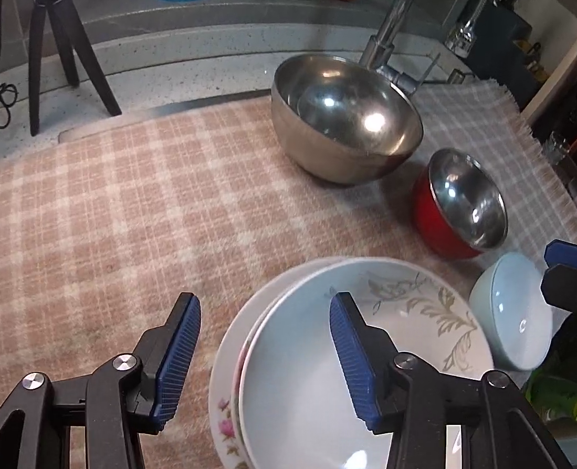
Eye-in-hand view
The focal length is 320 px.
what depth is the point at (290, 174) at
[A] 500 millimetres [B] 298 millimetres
B
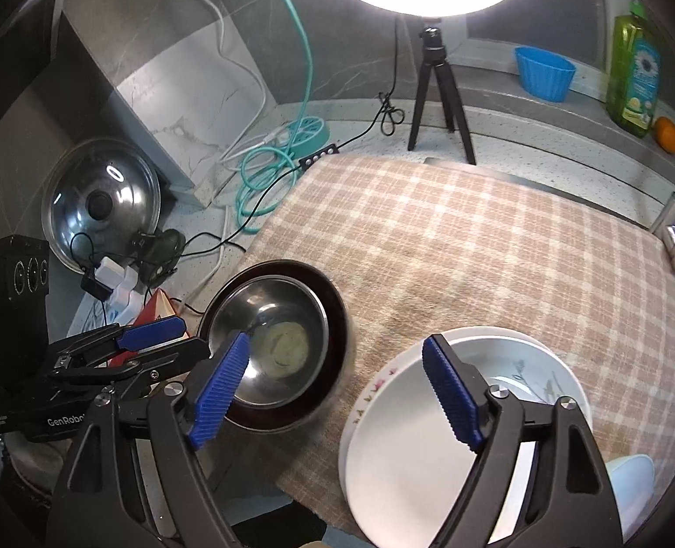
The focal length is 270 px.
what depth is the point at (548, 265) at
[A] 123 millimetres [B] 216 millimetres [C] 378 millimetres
B
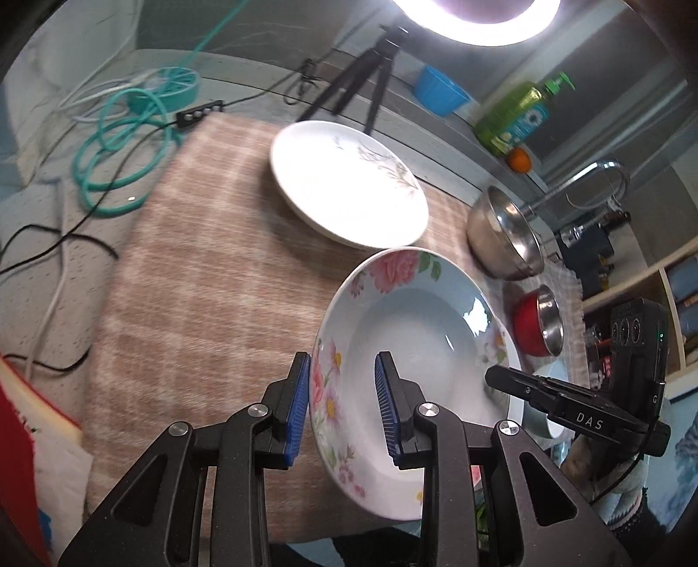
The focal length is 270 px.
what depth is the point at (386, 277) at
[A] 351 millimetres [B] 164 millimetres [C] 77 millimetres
B
